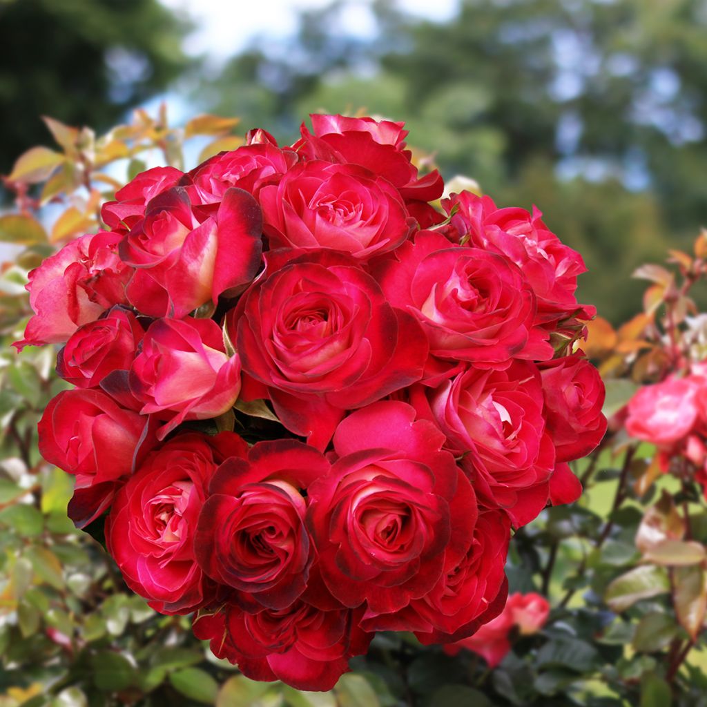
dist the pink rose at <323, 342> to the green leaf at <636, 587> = 17.1 inches
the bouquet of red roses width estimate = 9.9 inches
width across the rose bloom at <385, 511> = 2.7 inches
